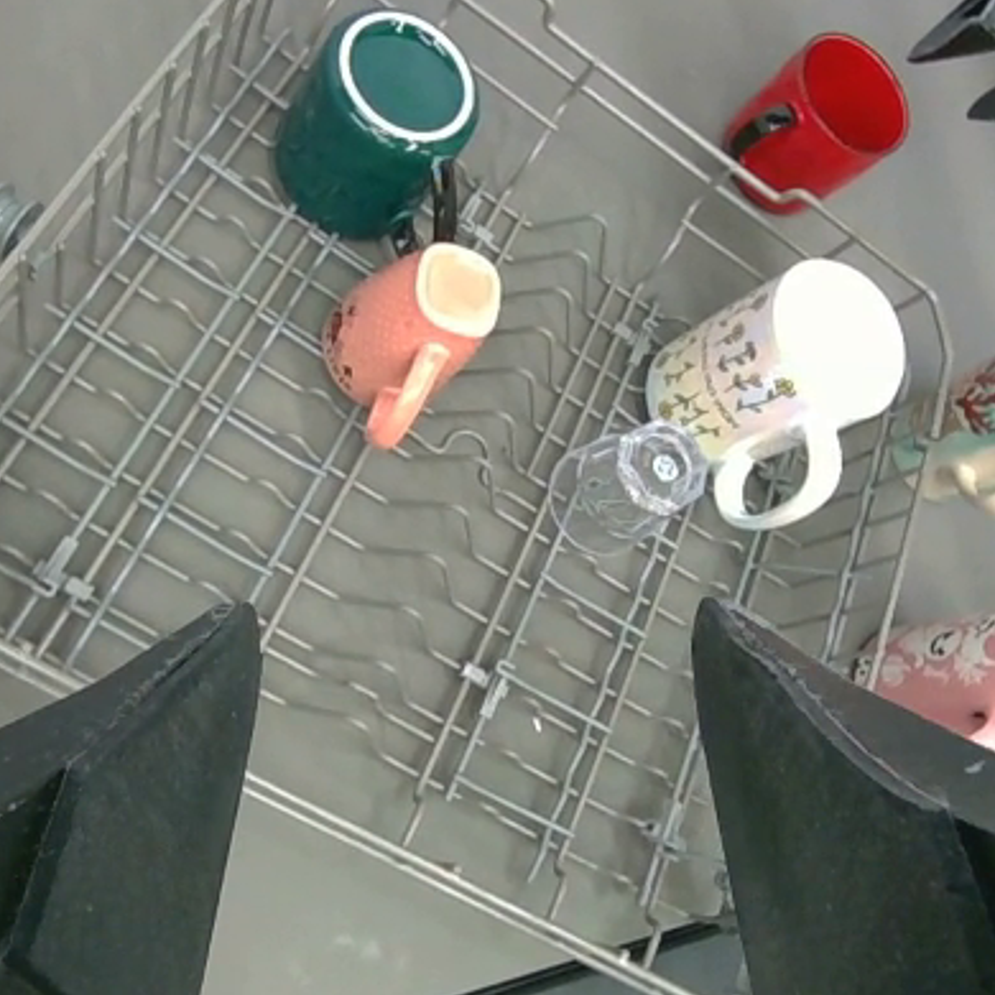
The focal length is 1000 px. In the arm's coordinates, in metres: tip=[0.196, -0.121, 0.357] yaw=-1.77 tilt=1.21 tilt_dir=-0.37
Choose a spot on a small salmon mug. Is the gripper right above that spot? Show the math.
Small salmon mug: pixel (417, 317)
Going straight down, the gripper lands at: (178, 749)
Gap right in the image ≈ 0.077 m
Gap up in the image ≈ 0.185 m
Image right, in the arm's axes = (cos(yaw), sin(yaw)) = (cos(-1.77), sin(-1.77)) = (-0.198, -0.980)
Image up, in the arm's axes = (-sin(yaw), cos(yaw)) = (0.980, -0.198)
Move = gap right × image right + gap up × image up = 0.077 × (-0.198, -0.980) + 0.185 × (0.980, -0.198) = (0.166, -0.112) m
New position = tip + move = (0.196, -0.121) + (0.166, -0.112) = (0.362, -0.233) m
Length of the move = √(0.166² + (-0.112)²) = 0.200 m
Lined up (within 0.02 m)? 0.200 ≥ 0.02, so no
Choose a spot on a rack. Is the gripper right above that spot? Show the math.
Rack: pixel (123, 450)
Going straight down, the gripper lands at: (178, 749)
Gap right in the image ≈ -0.037 m
Gap up in the image ≈ 0.137 m
Image right, in the arm's axes = (cos(yaw), sin(yaw)) = (cos(-1.77), sin(-1.77)) = (-0.198, -0.980)
Image up, in the arm's axes = (-sin(yaw), cos(yaw)) = (0.980, -0.198)
Move = gap right × image right + gap up × image up = -0.037 × (-0.198, -0.980) + 0.137 × (0.980, -0.198) = (0.142, 0.009) m
New position = tip + move = (0.196, -0.121) + (0.142, 0.009) = (0.338, -0.112) m
Length of the move = √(0.142² + 0.009²) = 0.142 m
Lined up (within 0.02 m)? 0.142 ≥ 0.02, so no
